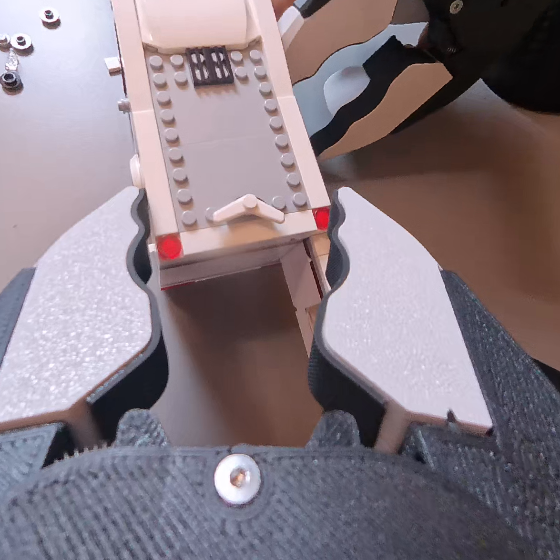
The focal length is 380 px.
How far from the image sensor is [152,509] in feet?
0.17

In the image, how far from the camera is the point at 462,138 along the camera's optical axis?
0.881ft

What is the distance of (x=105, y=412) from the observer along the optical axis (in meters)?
0.07

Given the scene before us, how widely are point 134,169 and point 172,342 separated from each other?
9.1 centimetres

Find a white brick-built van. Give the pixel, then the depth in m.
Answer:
(209, 75), 0.133 m

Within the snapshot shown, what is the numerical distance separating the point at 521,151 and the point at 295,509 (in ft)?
1.01

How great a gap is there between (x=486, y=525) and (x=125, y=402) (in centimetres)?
5.5

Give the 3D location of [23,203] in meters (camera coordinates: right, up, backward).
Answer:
(-0.132, 0.039, -0.179)

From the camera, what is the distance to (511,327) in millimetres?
248

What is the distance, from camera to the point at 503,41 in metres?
0.18

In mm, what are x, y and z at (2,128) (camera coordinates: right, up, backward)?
(-150, 82, -181)

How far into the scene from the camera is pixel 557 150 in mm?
291

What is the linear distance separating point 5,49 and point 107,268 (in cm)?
20.3

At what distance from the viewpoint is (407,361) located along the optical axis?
76 mm

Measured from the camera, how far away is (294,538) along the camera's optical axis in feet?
0.17
